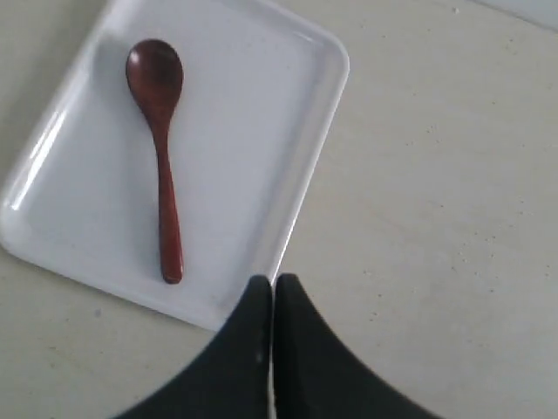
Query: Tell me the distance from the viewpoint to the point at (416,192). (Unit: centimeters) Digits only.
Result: 38.2
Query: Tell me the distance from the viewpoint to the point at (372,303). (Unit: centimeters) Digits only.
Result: 35.0
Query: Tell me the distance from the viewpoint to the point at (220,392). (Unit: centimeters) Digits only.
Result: 6.6
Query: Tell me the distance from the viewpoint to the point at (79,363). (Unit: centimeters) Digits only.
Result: 29.4
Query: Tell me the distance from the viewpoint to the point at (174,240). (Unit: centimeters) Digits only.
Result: 31.4
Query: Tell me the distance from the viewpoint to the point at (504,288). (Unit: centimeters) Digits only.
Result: 38.1
